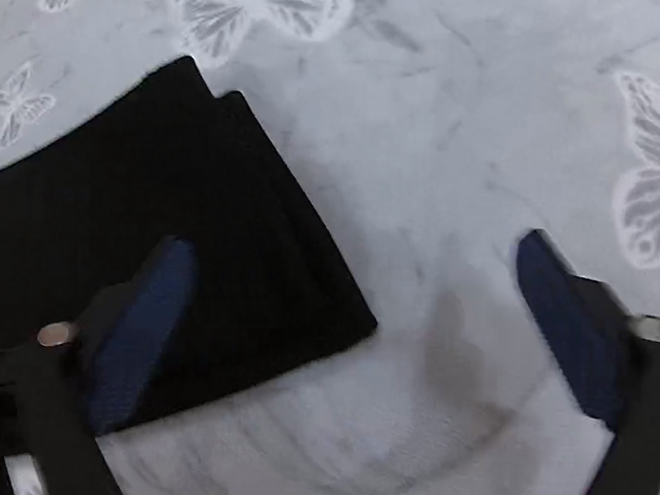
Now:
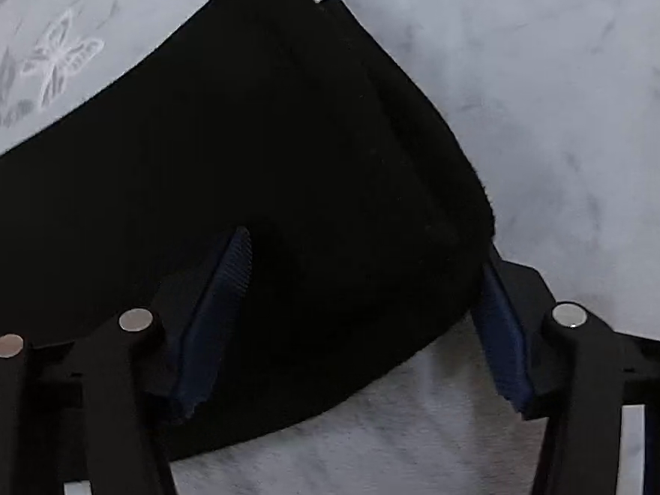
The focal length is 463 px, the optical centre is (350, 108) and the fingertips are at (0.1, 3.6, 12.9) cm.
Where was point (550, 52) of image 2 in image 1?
[401, 147]
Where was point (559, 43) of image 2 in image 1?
[410, 140]
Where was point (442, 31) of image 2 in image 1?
[316, 124]
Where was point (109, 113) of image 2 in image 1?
[55, 161]
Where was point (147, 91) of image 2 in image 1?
[85, 150]
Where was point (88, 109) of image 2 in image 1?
[39, 158]
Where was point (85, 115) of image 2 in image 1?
[36, 163]
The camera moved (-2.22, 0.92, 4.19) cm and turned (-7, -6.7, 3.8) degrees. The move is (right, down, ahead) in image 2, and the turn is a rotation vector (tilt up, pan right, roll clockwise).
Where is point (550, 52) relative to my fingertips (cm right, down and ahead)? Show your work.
Match in image 1: (401, 147)
Lens distortion: too large to triangulate
Depth by eye ≈ 13.8 cm
Right of the camera ≈ 6.4 cm
Down from the camera ≈ -1.8 cm
From the fingertips = (right, down, depth) - fingertips = (6.4, -1.8, 13.8) - (0.1, 3.6, 12.9) = (6.3, -5.4, 0.9) cm
Between the fingers? no
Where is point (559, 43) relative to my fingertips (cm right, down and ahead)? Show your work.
Match in image 1: (410, 140)
Lens distortion: too large to triangulate
Depth by eye ≈ 13.8 cm
Right of the camera ≈ 6.8 cm
Down from the camera ≈ -2.1 cm
From the fingertips = (right, down, depth) - fingertips = (6.8, -2.1, 13.8) - (0.1, 3.6, 12.9) = (6.7, -5.7, 0.9) cm
Between the fingers? no
